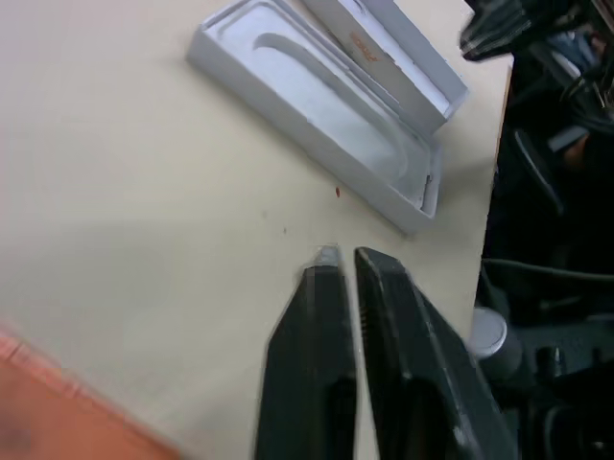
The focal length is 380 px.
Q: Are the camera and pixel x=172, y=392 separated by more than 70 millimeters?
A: yes
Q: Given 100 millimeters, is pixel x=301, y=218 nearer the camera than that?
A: no
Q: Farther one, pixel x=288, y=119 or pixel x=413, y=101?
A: pixel x=413, y=101
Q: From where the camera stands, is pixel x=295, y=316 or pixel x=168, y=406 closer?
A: pixel x=295, y=316
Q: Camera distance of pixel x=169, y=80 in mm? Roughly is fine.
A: 190 millimeters
